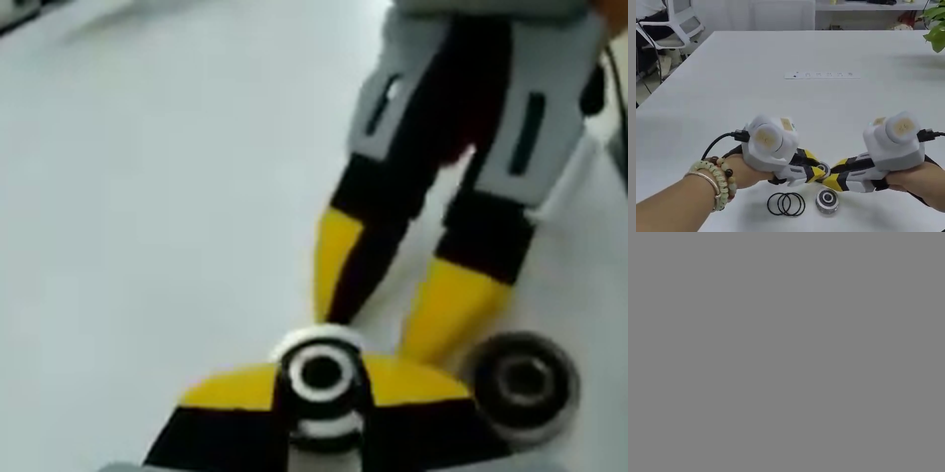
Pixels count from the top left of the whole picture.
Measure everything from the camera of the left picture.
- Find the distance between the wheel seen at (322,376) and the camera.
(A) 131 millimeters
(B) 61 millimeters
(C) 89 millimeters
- A
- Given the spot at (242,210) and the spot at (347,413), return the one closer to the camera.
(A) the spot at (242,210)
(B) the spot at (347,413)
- B
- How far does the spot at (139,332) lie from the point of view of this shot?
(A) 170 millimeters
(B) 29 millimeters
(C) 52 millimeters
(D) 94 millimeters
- A
